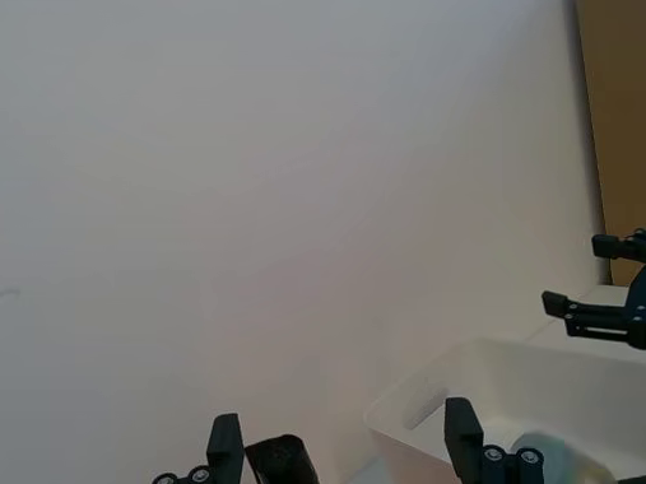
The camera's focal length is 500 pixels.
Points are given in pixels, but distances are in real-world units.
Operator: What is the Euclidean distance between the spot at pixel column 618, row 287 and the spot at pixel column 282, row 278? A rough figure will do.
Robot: approximately 62 centimetres
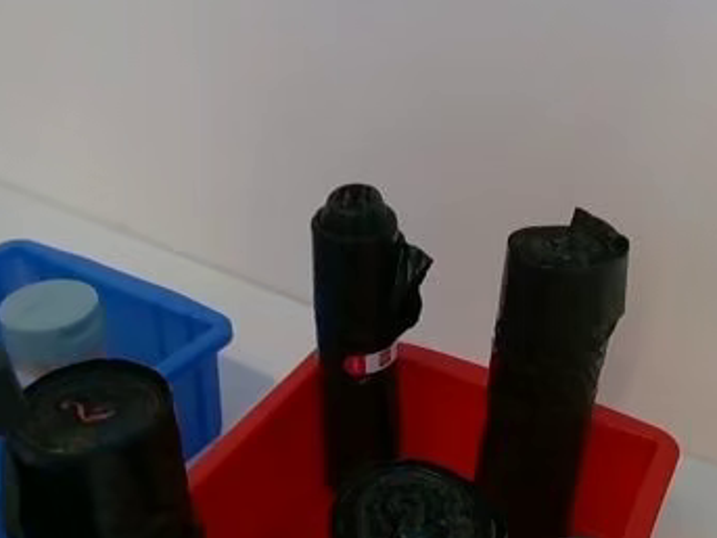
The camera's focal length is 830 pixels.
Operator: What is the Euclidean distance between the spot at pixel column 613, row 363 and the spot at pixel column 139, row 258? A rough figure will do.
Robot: approximately 36 centimetres
